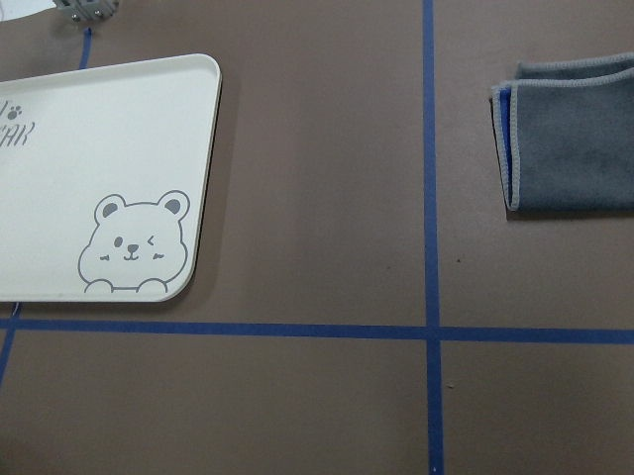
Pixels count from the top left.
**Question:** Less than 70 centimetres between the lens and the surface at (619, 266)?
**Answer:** yes

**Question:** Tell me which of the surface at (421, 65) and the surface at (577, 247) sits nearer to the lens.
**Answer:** the surface at (577, 247)

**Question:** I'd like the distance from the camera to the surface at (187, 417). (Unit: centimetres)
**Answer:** 36.8 centimetres

